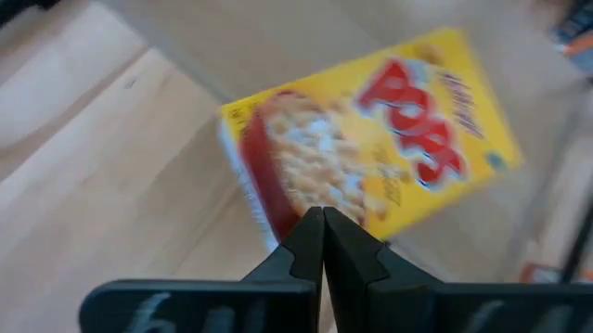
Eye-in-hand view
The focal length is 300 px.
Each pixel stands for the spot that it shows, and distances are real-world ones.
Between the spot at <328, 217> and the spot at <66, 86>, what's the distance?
29.0 centimetres
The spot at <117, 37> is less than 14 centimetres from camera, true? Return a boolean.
false
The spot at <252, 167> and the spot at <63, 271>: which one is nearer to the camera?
the spot at <252, 167>
